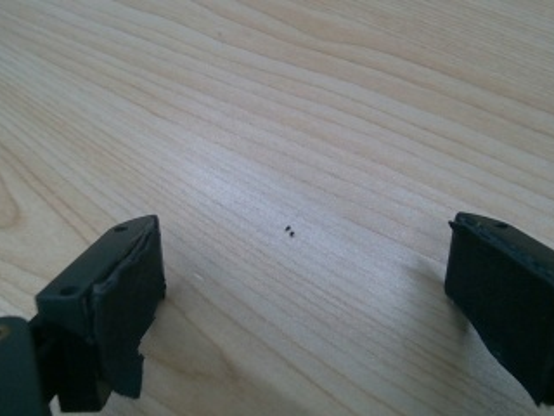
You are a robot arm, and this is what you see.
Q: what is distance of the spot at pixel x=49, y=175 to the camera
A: About 0.119 metres.
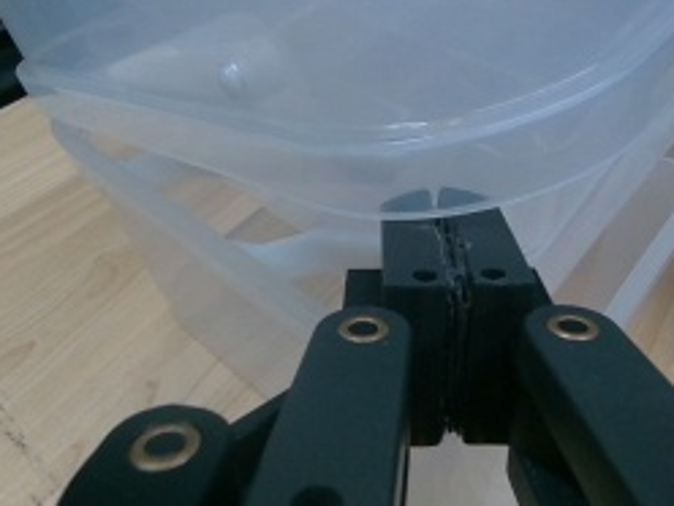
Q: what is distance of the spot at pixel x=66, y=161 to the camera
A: About 0.344 metres.
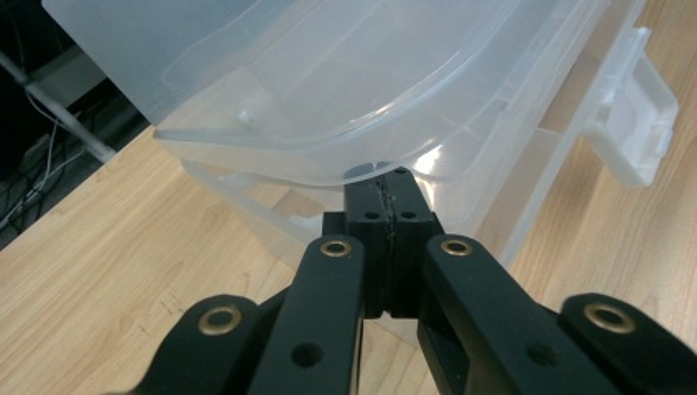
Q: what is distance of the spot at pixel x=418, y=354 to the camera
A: About 0.206 metres.
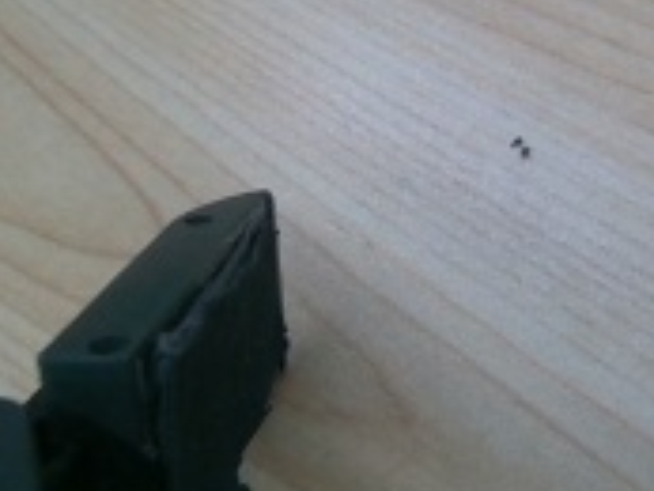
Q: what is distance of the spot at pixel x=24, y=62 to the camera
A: About 0.138 metres.
